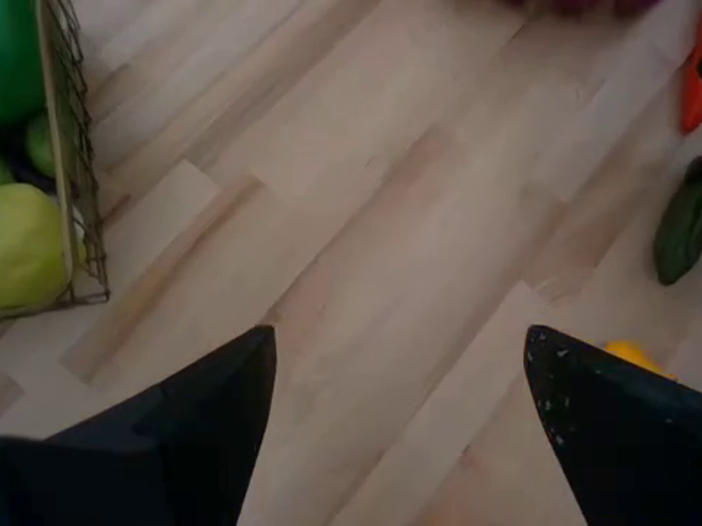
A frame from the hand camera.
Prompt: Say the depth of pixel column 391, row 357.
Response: Roughly 0.373 meters from the viewpoint.

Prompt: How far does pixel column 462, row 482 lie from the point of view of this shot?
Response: I'd say 0.360 meters.

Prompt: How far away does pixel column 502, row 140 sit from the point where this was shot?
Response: Its depth is about 0.417 meters.

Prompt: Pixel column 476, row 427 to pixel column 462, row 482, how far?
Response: Around 0.043 meters.

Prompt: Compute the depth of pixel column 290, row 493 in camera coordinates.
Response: Estimated at 0.348 meters.

